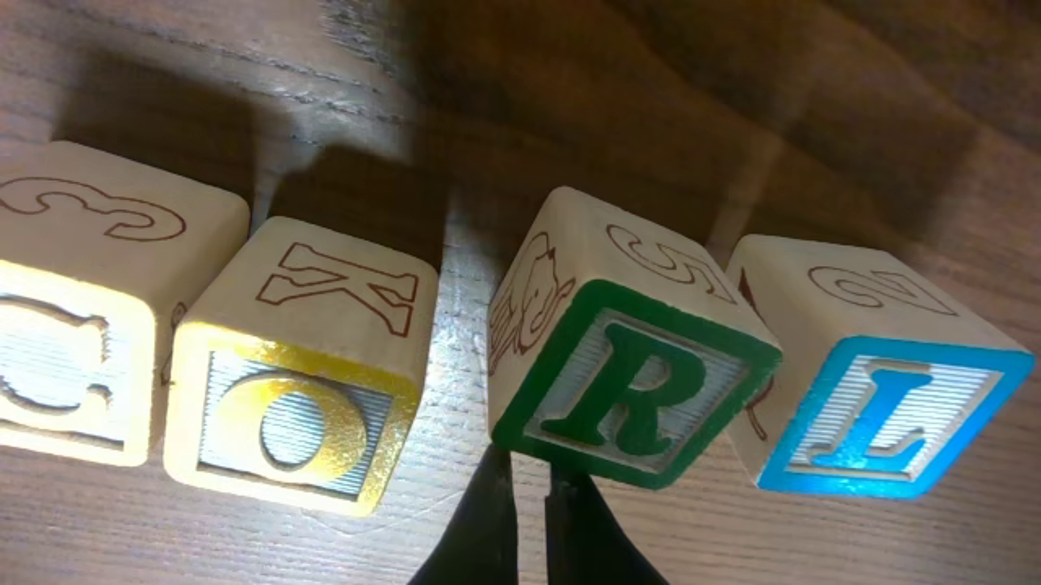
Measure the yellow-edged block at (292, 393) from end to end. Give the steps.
Actual span ≈ 4.1 cm
Endpoints: (272, 499), (325, 229)
Span in the image = sqrt((325 - 272)^2 + (499 - 229)^2) = 275 px
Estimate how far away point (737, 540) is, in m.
0.139
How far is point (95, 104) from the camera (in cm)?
7.5
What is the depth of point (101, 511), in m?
0.120
